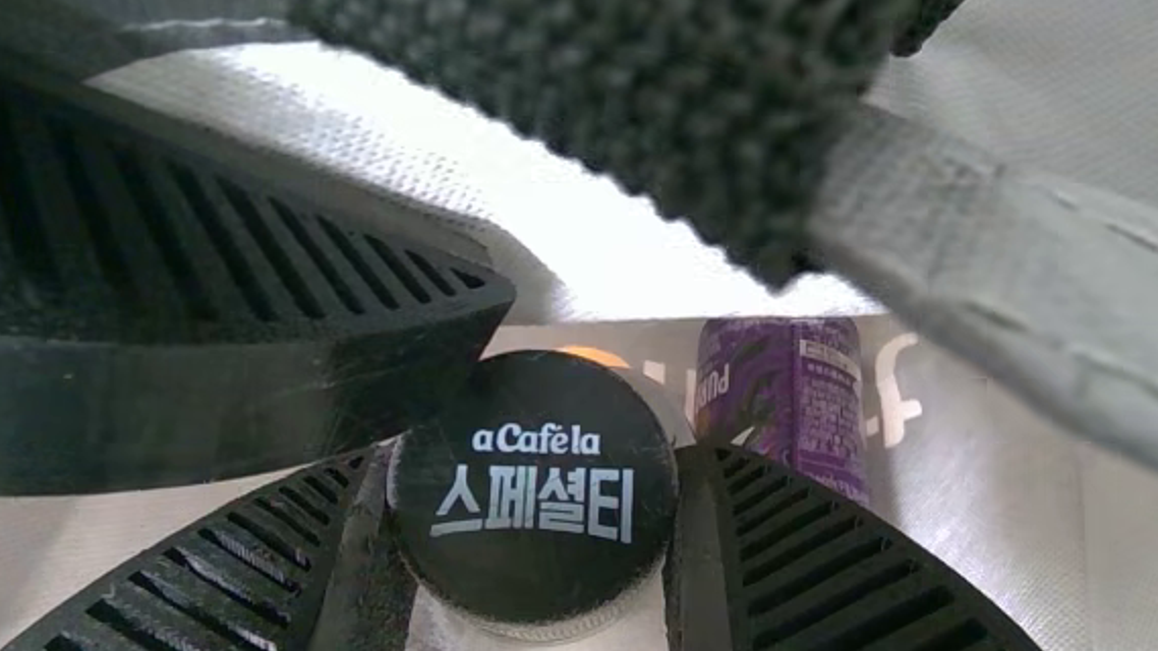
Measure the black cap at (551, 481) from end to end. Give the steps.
True size ≈ 3.7 cm
Opposite edges: (433, 593), (640, 397)
Apparent size = √((640 - 433)² + (593 - 397)²) = 285 px
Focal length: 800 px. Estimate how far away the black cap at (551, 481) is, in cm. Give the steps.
Depth = focal length · true size / apparent size = 800 · 3.7 / 285 = 10.4 cm
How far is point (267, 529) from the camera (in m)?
0.096
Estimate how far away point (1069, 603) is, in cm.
24.6
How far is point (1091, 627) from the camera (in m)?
0.241
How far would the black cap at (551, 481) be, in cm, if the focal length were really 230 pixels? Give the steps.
Depth = focal length · true size / apparent size = 230 · 3.7 / 285 = 3.0 cm
